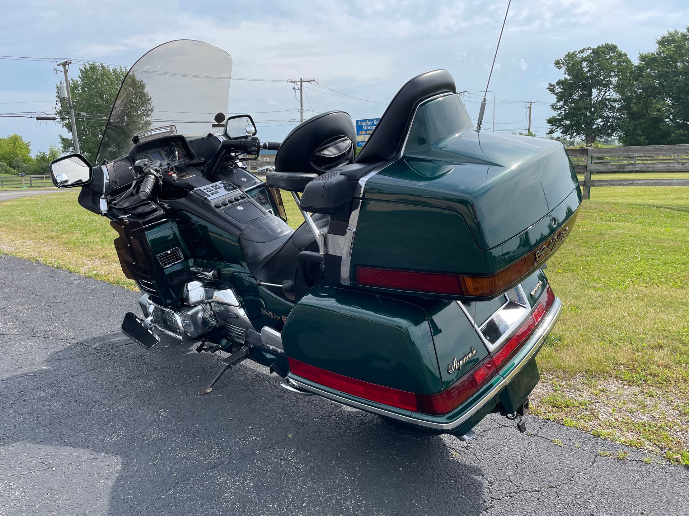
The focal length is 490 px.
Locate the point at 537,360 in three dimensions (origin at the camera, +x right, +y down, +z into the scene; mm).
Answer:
(1358, 723, 3426)

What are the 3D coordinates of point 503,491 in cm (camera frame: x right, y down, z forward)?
(73, 107, 223)

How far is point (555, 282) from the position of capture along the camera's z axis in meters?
5.31

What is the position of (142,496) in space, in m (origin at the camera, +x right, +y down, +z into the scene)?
(-0.97, 1.14, 2.33)

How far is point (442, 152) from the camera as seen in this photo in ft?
6.58

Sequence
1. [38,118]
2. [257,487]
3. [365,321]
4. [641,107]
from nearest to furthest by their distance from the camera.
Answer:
[365,321] < [257,487] < [38,118] < [641,107]

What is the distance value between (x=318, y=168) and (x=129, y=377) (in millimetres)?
2240

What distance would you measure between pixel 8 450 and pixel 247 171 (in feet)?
7.78

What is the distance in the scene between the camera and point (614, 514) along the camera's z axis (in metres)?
2.05

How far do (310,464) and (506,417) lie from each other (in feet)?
3.34

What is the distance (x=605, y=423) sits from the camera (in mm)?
2688

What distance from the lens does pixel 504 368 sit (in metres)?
2.11

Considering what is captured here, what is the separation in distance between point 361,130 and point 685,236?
32.4m

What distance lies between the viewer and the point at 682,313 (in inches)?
160

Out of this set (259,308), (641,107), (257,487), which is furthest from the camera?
(641,107)

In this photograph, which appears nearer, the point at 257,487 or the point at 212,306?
the point at 257,487

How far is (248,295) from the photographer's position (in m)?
3.05

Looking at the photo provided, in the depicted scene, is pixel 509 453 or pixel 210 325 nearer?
pixel 509 453

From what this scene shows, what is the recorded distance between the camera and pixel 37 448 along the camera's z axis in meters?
2.75

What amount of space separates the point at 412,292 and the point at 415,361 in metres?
0.26

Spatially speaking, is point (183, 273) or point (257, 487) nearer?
point (257, 487)

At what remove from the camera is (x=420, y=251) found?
5.86 ft

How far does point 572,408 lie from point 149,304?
9.73 ft
